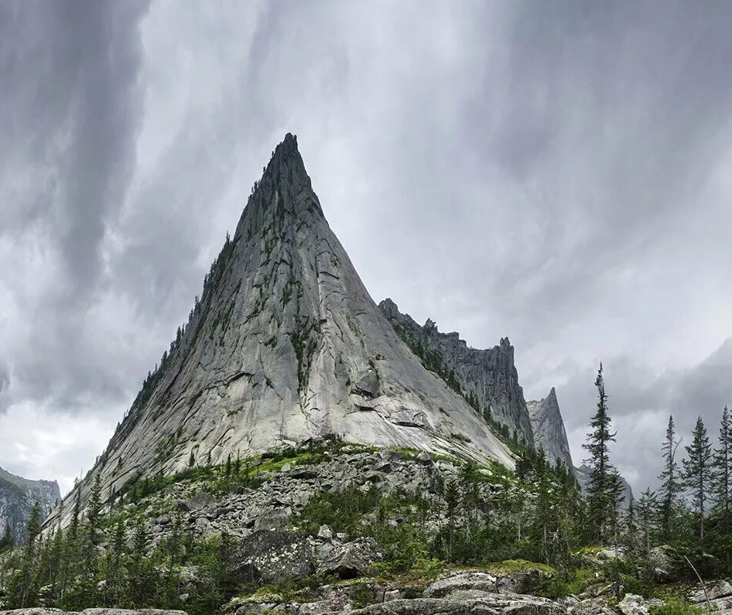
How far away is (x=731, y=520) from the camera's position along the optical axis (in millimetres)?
52082

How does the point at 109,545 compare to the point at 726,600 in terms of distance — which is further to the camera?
the point at 109,545

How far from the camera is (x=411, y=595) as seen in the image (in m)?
27.2

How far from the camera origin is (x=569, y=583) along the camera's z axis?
35.8m

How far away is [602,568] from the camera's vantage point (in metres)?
40.9

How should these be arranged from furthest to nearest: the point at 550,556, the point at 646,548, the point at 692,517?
1. the point at 692,517
2. the point at 550,556
3. the point at 646,548

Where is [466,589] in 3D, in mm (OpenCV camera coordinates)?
(4570, 13001, 23067)

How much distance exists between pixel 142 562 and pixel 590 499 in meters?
50.9

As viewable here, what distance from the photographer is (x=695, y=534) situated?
54208mm

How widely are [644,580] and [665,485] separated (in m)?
56.3

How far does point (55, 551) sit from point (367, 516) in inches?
1586

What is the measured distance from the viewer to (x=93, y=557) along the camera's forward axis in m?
60.6

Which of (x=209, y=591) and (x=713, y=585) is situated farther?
(x=209, y=591)

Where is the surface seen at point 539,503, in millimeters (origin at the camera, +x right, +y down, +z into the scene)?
(18899, 21804, 56406)

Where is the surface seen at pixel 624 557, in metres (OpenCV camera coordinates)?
(19.26, 18.93, 38.68)

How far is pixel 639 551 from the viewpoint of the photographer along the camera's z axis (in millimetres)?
36745

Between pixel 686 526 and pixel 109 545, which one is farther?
pixel 109 545

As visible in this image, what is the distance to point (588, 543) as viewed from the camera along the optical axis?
59.6 metres

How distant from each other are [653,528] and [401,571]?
2520cm

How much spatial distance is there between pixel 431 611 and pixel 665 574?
80.2 feet

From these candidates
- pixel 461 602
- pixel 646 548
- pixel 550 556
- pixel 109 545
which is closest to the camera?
pixel 461 602

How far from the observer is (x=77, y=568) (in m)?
58.1

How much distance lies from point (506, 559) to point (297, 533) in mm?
19897
